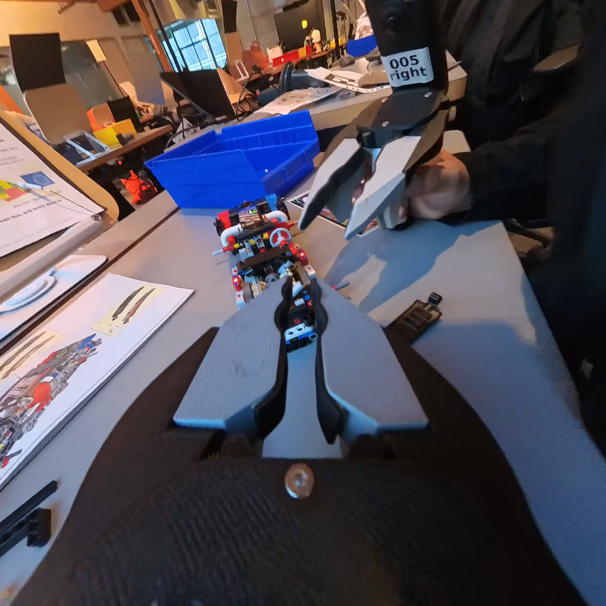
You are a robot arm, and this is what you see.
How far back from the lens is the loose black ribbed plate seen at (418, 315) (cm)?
21.1 cm
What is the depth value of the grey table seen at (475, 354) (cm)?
18.2 cm
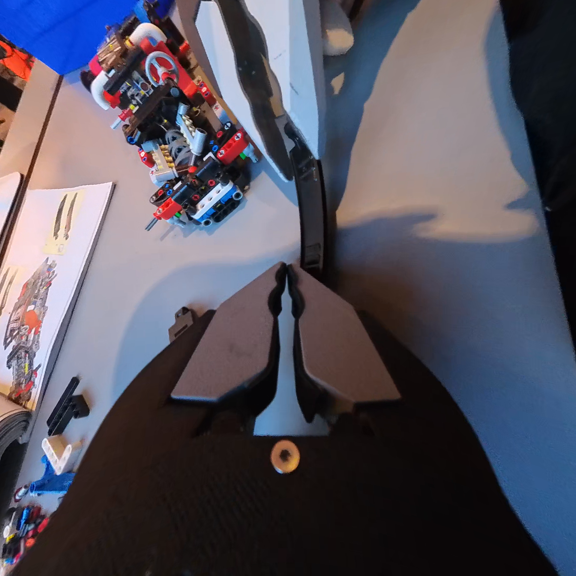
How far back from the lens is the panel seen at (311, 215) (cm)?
14.1 cm
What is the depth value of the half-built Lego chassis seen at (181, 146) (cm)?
18.0 cm
